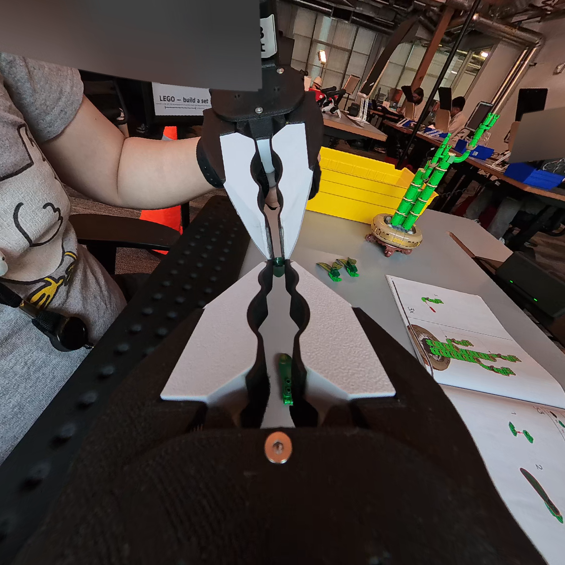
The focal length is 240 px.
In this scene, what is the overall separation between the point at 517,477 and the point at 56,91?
0.590 m

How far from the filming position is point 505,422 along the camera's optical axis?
244 mm

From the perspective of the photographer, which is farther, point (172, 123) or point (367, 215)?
point (172, 123)

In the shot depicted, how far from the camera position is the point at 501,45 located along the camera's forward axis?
4991 mm

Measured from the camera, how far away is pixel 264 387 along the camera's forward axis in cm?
22.4

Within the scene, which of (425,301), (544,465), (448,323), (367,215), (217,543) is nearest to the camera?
(217,543)

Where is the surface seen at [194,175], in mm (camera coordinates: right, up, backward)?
(-116, 140, -311)

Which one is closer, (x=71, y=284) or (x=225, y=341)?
(x=225, y=341)

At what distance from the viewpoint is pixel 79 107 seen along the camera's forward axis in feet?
0.914

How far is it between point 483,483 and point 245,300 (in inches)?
3.28

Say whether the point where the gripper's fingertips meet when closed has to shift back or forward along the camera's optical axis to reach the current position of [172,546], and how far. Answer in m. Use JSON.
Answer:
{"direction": "back", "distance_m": 0.115}

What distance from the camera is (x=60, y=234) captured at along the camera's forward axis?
0.241 metres

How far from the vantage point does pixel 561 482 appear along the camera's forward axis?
0.214 m

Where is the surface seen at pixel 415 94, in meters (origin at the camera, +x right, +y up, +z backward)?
(2.123, 2.997, -3.787)

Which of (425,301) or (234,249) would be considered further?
(425,301)

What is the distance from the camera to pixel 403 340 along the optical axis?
31.0cm

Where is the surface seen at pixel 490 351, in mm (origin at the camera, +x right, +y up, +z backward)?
(280, -93, -319)

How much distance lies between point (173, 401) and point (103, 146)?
15.17 inches

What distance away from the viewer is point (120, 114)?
6.522 ft

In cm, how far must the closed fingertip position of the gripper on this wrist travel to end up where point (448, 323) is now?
32.9

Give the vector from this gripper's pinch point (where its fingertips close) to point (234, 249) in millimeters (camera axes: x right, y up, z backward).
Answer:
(-69, 36, -196)

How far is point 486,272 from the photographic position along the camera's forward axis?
0.524m

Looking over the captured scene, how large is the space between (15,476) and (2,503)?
1.2 cm

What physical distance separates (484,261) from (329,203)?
38.1 cm

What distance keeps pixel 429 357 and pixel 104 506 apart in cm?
32.6

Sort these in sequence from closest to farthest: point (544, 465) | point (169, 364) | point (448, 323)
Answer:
point (169, 364), point (544, 465), point (448, 323)

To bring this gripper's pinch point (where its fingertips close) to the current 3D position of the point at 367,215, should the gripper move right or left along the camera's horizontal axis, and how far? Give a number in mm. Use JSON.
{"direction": "right", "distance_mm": 201}
